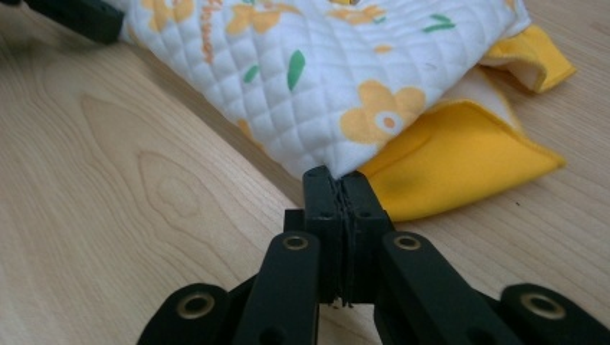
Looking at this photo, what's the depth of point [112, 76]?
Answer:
17.5 centimeters
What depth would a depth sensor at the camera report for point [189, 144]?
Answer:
14.9 centimeters
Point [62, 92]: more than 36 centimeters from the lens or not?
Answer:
No
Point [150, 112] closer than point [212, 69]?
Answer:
No
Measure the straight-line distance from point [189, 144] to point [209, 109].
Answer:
2.2 centimeters
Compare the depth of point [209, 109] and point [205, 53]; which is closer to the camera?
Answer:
Point [205, 53]
